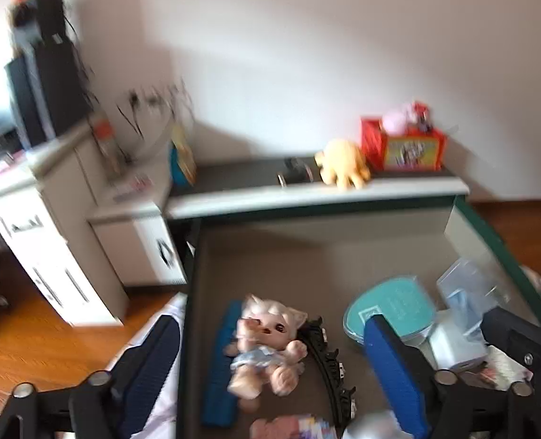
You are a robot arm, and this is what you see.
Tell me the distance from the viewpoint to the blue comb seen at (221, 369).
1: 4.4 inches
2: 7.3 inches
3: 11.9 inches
2
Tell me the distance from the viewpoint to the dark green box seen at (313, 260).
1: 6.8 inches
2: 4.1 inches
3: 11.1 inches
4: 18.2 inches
3
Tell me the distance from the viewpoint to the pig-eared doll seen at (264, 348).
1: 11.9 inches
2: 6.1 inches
2
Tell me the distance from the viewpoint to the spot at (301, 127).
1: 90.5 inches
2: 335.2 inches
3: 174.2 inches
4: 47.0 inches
4
